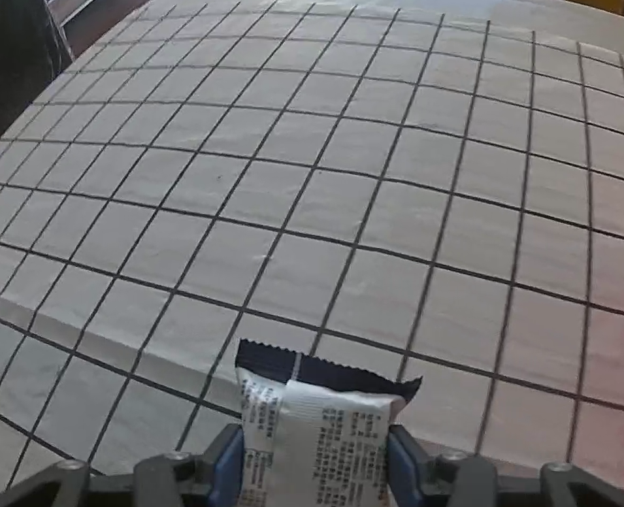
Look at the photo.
Q: Judging from the image, how far is the spot at <558, 397> from the spot at <259, 25>? Use inches. No need to be exact.
A: 14 inches
Q: Could you check which is nearer to the camera, the spot at <488, 36> or the spot at <542, 279>?
A: the spot at <542, 279>
Q: If I'm looking through this camera, how far away is the spot at <259, 25>? Use inches. No need to be exact.
A: 15 inches
Q: Give the depth of the spot at <623, 196> relative to the camera. Use inches. No need to be exact.
A: 9 inches
Q: Now find how far the spot at <488, 36> is from the spot at <542, 279>. Use inches. No need to be exact.
A: 9 inches
Q: Is the spot at <558, 397> or is the spot at <290, 304> the farther one from the camera?
A: the spot at <290, 304>
Q: Looking at this photo, what's the depth of the spot at <267, 494>? Use inches. No need to be exact.
A: 5 inches
Q: Tell me how far it is between the spot at <267, 494> and the spot at <623, 196>. Use inches. No need to be exact.
A: 10 inches
